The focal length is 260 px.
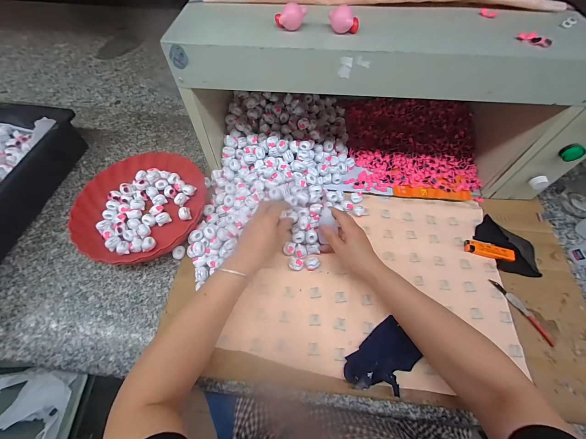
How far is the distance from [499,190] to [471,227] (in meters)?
0.103

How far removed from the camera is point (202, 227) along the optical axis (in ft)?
1.613

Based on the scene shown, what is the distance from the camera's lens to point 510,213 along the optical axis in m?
0.504

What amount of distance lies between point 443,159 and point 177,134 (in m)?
0.628

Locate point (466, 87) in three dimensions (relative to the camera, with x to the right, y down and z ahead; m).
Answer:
(0.236, -0.180, 0.352)

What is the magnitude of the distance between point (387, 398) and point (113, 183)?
631 millimetres

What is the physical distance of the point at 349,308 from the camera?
43.4cm

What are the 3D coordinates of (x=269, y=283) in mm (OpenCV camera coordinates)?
(-41, 112, 450)

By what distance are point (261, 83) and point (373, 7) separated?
20.3cm

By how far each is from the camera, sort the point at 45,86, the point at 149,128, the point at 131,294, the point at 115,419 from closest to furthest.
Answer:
the point at 115,419 → the point at 131,294 → the point at 149,128 → the point at 45,86

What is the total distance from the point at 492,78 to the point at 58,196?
0.808 m

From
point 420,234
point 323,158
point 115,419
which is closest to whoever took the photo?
point 115,419

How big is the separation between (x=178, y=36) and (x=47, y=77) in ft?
2.441

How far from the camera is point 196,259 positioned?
457 millimetres

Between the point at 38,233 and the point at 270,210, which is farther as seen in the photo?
the point at 38,233

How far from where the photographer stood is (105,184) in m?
0.527

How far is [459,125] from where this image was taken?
57.4 centimetres

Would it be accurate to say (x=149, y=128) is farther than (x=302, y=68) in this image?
Yes

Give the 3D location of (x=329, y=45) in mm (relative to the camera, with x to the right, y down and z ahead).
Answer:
(51, -240, 354)

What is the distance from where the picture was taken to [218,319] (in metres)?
0.349

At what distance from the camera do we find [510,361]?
0.994 feet

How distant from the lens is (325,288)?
17.66 inches
